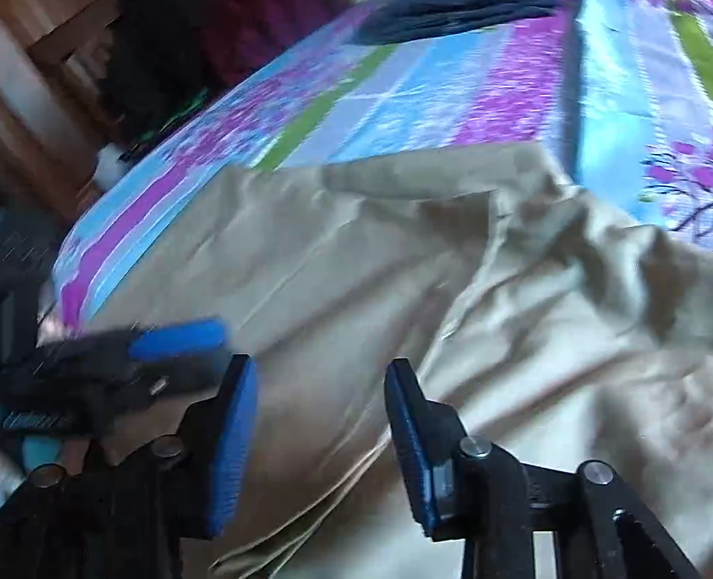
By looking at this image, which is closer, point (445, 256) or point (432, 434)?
point (432, 434)

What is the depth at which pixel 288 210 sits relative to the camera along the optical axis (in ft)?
1.14

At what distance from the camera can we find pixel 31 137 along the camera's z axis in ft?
3.88

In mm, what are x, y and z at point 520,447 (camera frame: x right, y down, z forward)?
(67, 64, 154)

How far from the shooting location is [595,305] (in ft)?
0.63

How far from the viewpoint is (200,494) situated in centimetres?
6.8

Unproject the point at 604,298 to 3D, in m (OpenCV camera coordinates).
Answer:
(0.128, 0.007, 0.191)

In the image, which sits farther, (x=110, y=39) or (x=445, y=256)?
(x=110, y=39)

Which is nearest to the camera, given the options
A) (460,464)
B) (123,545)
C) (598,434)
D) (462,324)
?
(123,545)

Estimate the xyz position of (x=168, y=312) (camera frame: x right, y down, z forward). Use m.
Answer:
(-0.159, 0.021, 0.336)

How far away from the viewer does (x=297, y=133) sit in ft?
1.71

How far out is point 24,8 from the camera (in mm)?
953

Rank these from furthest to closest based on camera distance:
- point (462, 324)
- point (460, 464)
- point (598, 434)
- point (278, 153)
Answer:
point (278, 153) > point (462, 324) > point (598, 434) > point (460, 464)

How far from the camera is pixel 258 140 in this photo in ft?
1.83

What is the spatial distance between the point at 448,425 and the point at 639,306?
0.15 metres

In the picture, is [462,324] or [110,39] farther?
[110,39]

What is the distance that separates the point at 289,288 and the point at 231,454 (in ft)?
0.68

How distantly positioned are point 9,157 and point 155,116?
25.88 inches

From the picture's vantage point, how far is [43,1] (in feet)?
3.23

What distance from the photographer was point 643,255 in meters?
0.19

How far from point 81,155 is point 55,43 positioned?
0.47 meters

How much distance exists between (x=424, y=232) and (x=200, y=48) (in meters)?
1.17

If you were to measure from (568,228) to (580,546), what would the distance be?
0.20m
